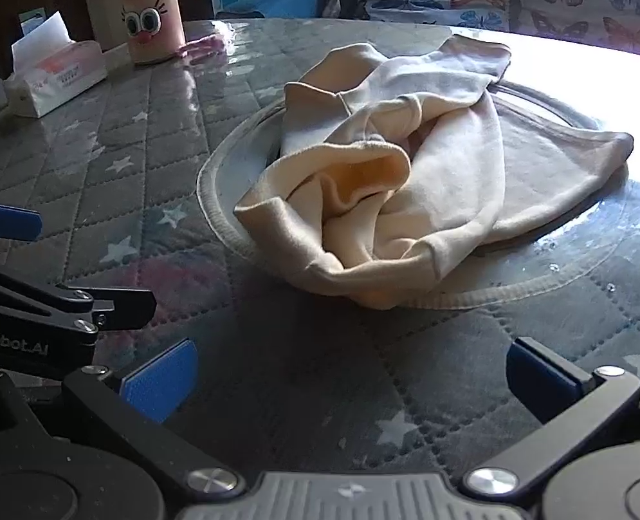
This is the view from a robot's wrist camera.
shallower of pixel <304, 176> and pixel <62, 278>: pixel <304, 176>
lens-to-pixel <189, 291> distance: 25 cm
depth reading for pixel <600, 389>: 8 cm
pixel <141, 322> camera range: 20 cm
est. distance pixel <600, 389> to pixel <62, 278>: 29 cm
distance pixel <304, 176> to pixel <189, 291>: 9 cm
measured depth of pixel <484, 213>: 23 cm
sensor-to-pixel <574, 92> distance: 40 cm
